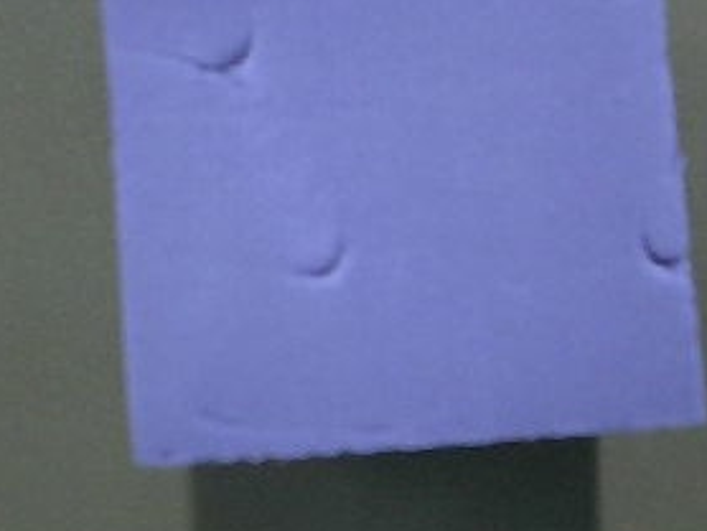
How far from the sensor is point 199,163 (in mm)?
126

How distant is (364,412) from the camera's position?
0.125 meters

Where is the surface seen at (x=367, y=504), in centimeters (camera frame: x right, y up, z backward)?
(0.2, -3.7, -18.5)

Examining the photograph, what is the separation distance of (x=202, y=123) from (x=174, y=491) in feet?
0.261

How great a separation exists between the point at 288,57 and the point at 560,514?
9.4cm

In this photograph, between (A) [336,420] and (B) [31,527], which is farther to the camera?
(B) [31,527]

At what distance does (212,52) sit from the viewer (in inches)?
4.97

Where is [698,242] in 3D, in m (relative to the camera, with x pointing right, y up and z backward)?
(0.054, 0.004, -0.185)

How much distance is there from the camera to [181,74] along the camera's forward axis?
12.6 cm

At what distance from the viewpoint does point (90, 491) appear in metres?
0.186

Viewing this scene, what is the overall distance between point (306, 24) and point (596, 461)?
92mm

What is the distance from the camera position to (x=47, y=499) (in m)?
0.186

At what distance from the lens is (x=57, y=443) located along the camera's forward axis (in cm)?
18.6

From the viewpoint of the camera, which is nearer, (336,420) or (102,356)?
(336,420)

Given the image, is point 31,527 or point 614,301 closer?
point 614,301

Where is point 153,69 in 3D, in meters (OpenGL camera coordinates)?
(-0.022, 0.021, -0.126)

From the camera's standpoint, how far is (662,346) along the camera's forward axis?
0.124m

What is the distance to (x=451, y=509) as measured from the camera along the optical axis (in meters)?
0.185
